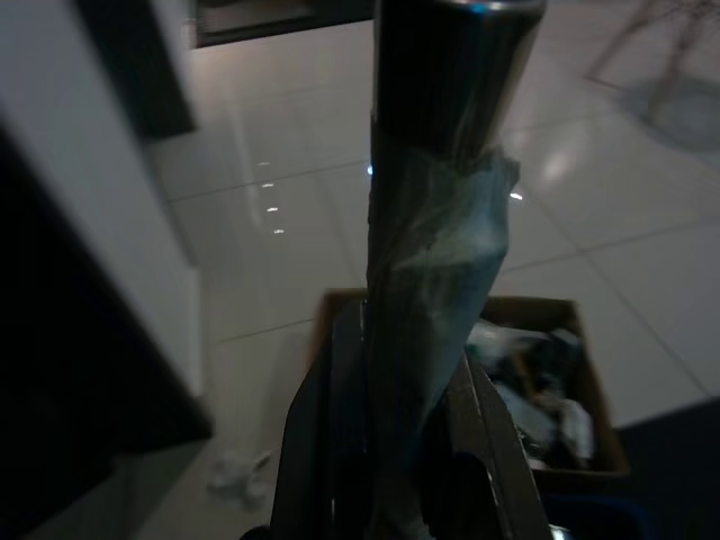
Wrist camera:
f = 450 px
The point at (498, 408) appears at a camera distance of 0.071 metres.
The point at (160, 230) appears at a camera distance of 0.730 metres.
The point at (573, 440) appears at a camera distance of 0.616 metres.
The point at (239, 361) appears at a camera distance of 0.872 metres.
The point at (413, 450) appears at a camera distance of 0.067 metres.
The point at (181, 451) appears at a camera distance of 0.788 metres.
